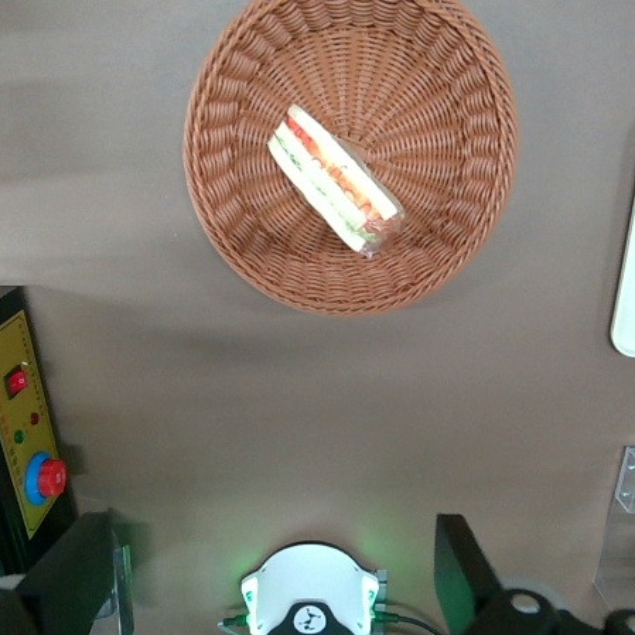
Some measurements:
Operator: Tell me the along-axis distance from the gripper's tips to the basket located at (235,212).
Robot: about 39.2 centimeters
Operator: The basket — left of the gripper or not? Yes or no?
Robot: yes
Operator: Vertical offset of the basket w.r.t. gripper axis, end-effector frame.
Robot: up: 11.9 centimeters
